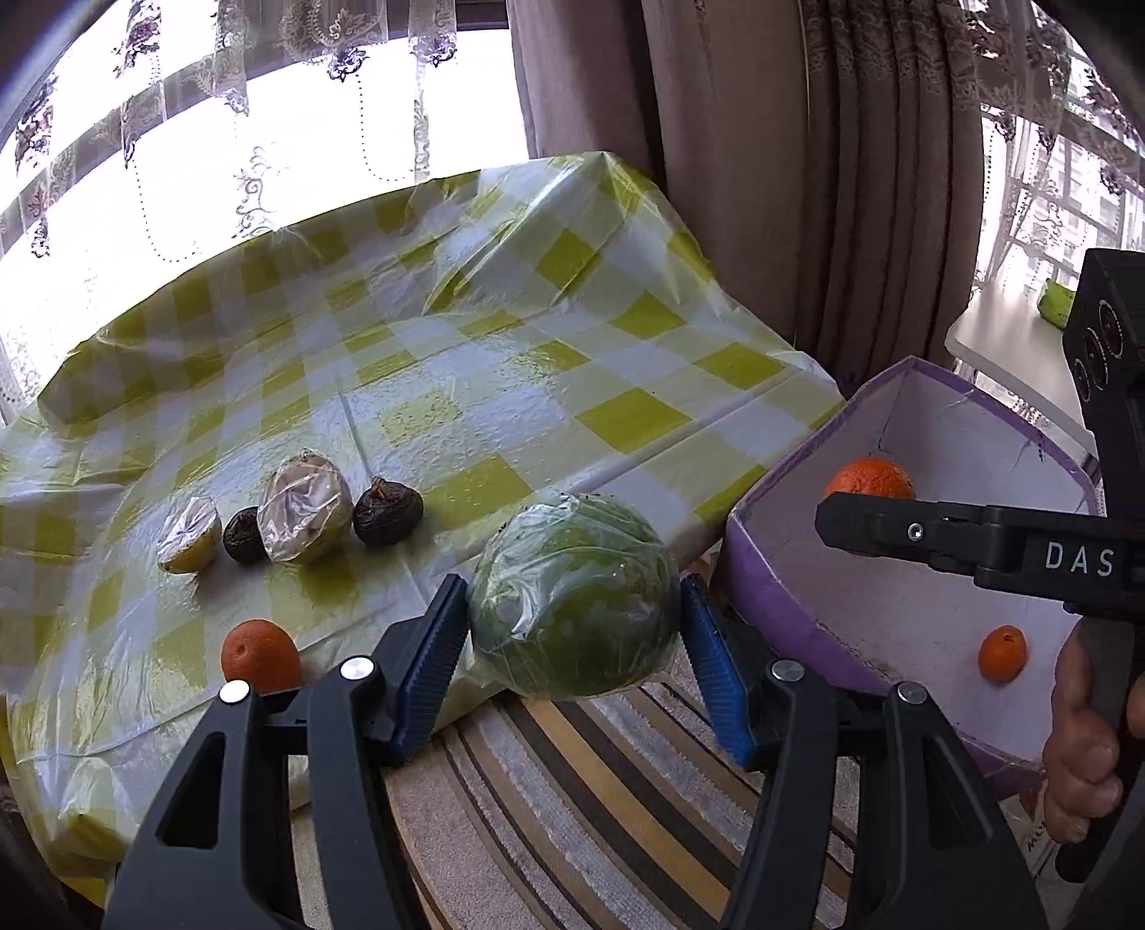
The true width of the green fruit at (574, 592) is 52 mm.
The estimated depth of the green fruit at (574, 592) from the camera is 92 mm.
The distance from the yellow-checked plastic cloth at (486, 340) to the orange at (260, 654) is 332 mm.
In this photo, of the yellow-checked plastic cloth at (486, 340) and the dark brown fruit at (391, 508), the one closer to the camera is the dark brown fruit.
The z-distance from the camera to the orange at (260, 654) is 142 mm.
